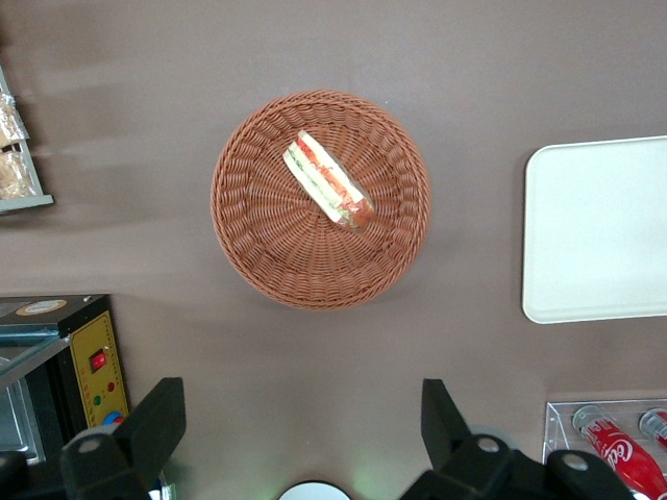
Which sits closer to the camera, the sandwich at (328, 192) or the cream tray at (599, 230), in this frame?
the sandwich
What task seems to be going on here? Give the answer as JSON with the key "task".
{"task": "handling packaged food with a robot gripper"}
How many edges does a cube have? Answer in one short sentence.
A cube has 12 edges.
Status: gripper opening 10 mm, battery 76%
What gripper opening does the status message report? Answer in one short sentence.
The gripper opening is 10 mm.
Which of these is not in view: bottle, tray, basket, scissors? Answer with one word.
Scissors
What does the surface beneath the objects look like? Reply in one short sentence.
It is a plain, smooth, grey-brown surface.
